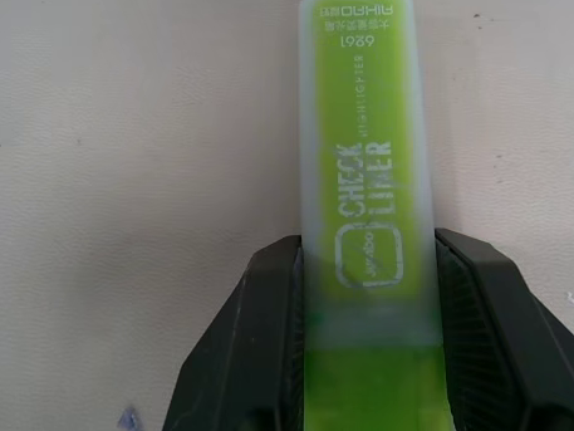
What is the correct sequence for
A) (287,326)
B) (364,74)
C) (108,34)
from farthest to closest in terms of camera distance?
(108,34) → (364,74) → (287,326)

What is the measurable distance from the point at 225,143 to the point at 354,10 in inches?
1.56

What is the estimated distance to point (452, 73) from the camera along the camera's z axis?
0.111 metres

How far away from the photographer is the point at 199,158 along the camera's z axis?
4.36 inches

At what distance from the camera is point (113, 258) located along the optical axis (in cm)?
10.6

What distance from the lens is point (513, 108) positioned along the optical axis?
108 mm

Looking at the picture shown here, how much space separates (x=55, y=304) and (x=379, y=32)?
85 mm

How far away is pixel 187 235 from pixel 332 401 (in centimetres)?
4.6

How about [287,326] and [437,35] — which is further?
[437,35]

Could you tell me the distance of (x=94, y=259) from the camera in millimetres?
106

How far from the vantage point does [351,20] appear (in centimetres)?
9.8

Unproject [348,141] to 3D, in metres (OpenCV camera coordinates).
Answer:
(0.011, -0.014, 0.090)

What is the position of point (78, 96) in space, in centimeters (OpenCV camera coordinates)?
(-4.7, -2.7, 11.6)

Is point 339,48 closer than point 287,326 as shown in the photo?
No

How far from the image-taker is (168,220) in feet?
0.351

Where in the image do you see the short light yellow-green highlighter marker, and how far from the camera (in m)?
(367, 156), 0.088 m

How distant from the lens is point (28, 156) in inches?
4.51

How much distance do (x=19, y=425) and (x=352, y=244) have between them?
0.072 metres
